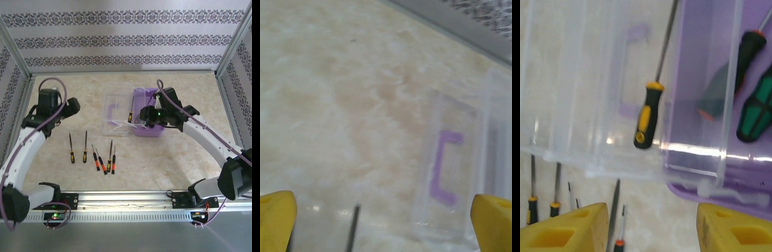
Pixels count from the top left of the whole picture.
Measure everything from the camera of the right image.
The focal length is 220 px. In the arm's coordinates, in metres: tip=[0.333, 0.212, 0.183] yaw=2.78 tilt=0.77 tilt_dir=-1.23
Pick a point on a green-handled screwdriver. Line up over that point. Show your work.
Green-handled screwdriver: pixel (767, 102)
Going straight down, the gripper lands at: (708, 189)
Error right in the image ~ 0.035 m
Error up in the image ~ 0.071 m
Image right, in the arm's axes = (cos(yaw), sin(yaw)) = (cos(2.78), sin(2.78)) = (-0.935, 0.354)
Image up, in the arm's axes = (-sin(yaw), cos(yaw)) = (-0.354, -0.935)
Move = error right * image right + error up * image up = 0.035 * (-0.935, 0.354) + 0.071 * (-0.354, -0.935) = (-0.058, -0.054) m
New position = tip + move = (0.333, 0.212) + (-0.058, -0.054) = (0.275, 0.158) m
Length of the move = sqrt((-0.058)**2 + (-0.054)**2) = 0.079 m
Lined up already (within 0.02 m)? 0.079 >= 0.02, so no
